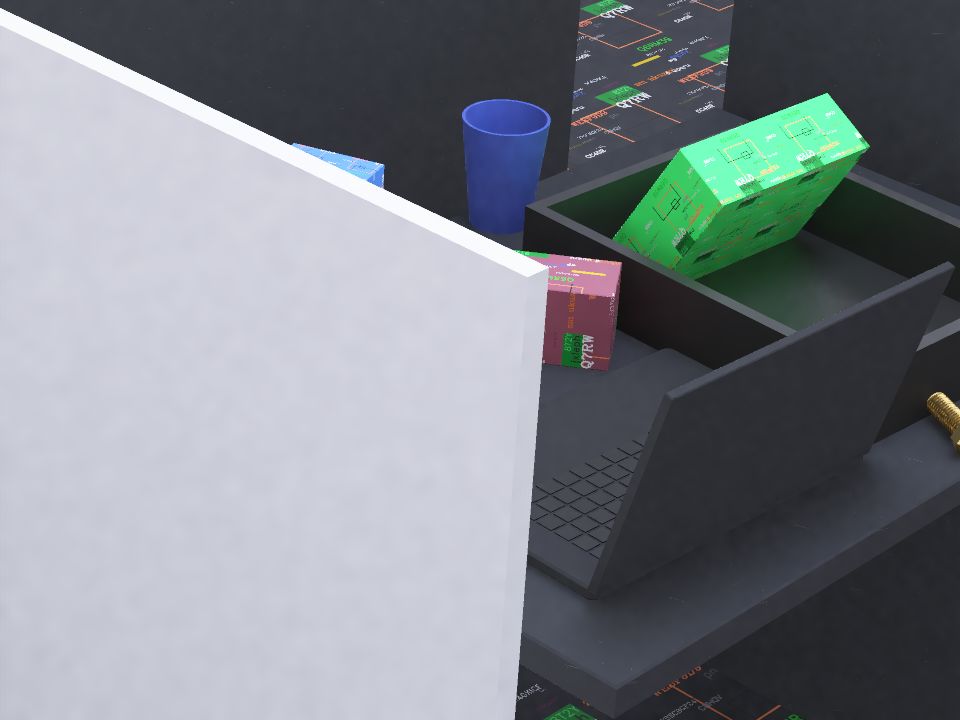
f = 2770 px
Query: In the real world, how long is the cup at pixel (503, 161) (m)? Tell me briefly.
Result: Roughly 0.13 meters.
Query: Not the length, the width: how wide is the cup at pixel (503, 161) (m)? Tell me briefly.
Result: Something like 0.07 meters.
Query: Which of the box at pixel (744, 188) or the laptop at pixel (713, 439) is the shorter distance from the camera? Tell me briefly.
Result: Looks like the laptop.
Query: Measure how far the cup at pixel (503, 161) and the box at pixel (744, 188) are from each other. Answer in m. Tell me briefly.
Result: Just about 0.26 meters.
